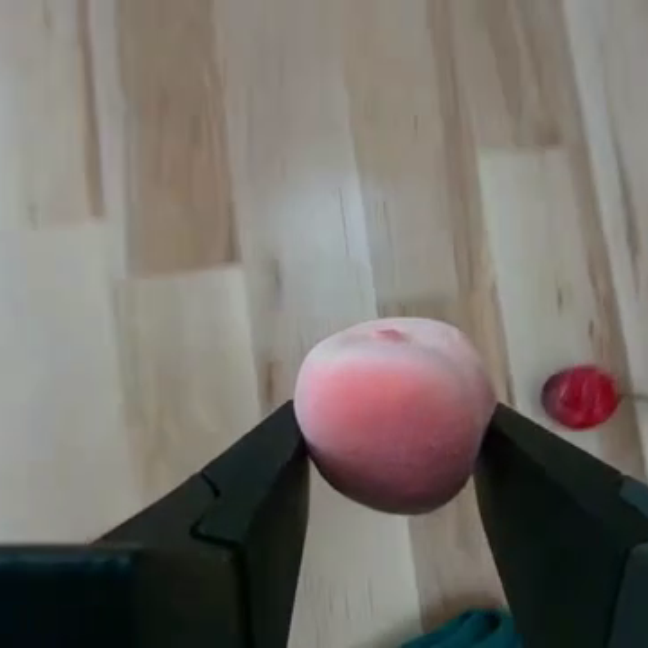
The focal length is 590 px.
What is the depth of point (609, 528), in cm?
6.2
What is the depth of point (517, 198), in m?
0.213
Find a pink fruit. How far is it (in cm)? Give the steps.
Location: (393, 389)
Endpoints: (310, 449), (487, 382)
Span in pixels = sqrt((487 - 310)^2 + (449 - 382)^2) = 189 px
Physical span ≈ 2.9 cm
Depth = focal length * physical span / span in pixels = 590 * 2.9 / 189 = 9.1 cm
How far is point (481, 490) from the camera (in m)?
0.098
